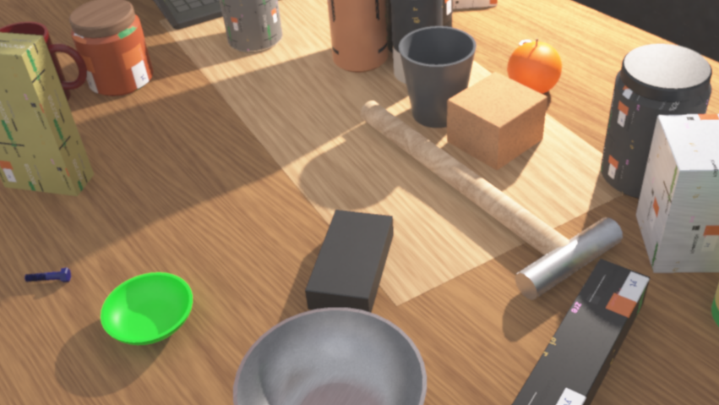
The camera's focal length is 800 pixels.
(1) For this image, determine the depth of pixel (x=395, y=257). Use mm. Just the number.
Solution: 756
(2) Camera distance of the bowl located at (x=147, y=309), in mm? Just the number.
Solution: 723
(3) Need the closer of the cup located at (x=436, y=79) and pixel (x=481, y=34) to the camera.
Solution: cup located at (x=436, y=79)
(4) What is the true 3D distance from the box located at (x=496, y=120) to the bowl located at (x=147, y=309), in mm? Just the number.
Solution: 386
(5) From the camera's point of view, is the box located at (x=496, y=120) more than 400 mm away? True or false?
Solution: true
